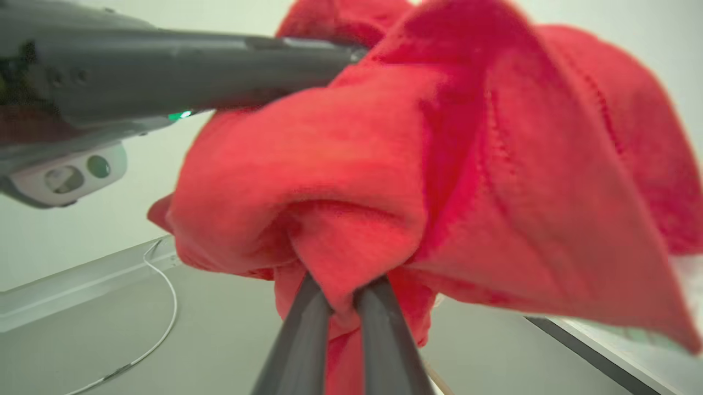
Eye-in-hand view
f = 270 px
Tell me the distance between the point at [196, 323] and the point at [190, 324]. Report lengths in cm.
That's roughly 1.4 centimetres.
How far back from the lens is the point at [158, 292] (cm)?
77.9 centimetres.
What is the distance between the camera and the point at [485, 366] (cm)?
It's roughly 58.3 centimetres from the lens.
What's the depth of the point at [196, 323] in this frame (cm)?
The point at [196, 323] sits about 69.2 centimetres away.
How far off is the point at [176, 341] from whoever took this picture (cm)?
Approximately 64.7 centimetres.
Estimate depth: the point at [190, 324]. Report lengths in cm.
Depth: 68.7 centimetres.
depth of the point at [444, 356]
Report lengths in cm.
60.2 centimetres, roughly.
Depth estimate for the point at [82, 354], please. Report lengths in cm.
Roughly 60.6 centimetres from the viewpoint.
